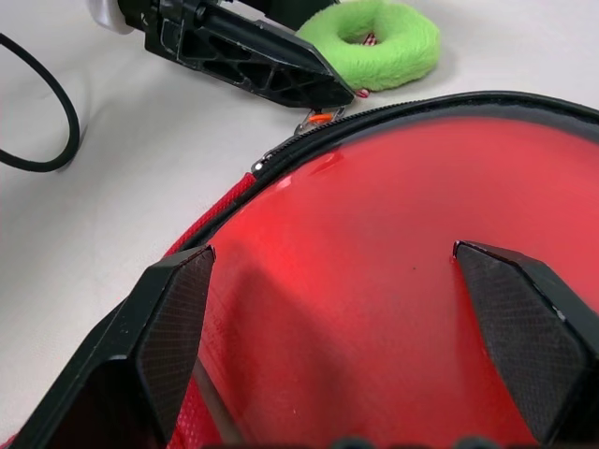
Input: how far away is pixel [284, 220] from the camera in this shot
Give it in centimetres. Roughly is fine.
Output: 12
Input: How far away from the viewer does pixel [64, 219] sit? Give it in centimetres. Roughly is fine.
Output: 18
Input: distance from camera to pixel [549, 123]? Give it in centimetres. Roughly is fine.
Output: 14
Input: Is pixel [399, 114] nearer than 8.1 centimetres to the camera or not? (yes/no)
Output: no
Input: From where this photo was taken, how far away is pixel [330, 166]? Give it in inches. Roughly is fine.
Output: 5
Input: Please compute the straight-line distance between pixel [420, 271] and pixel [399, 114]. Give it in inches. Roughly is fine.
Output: 3
